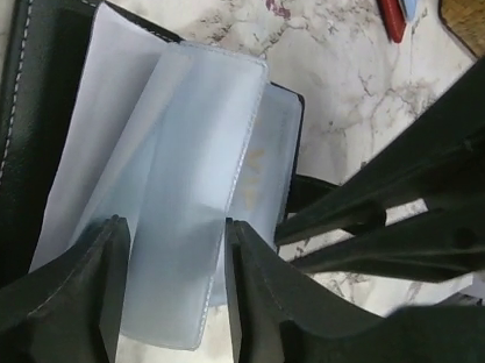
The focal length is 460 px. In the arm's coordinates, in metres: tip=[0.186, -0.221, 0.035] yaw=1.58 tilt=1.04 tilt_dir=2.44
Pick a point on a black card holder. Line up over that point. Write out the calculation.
Black card holder: at (54, 12)
Where the gripper would land: (164, 226)
Error right in the picture ≈ -0.029 m
Error up in the picture ≈ 0.066 m
Picture right, in the arm's axes = (cos(yaw), sin(yaw)) = (cos(1.58), sin(1.58)) = (-0.009, 1.000)
Picture up, in the arm's axes = (-sin(yaw), cos(yaw)) = (-1.000, -0.009)
Move = error right × picture right + error up × picture up = -0.029 × (-0.009, 1.000) + 0.066 × (-1.000, -0.009) = (-0.066, -0.030) m
New position = tip + move = (0.186, -0.221) + (-0.066, -0.030) = (0.120, -0.251) m
Length of the move = √((-0.066)² + (-0.030)²) = 0.072 m
Lined up to begin with (within 0.02 m)? 0.072 ≥ 0.02, so no
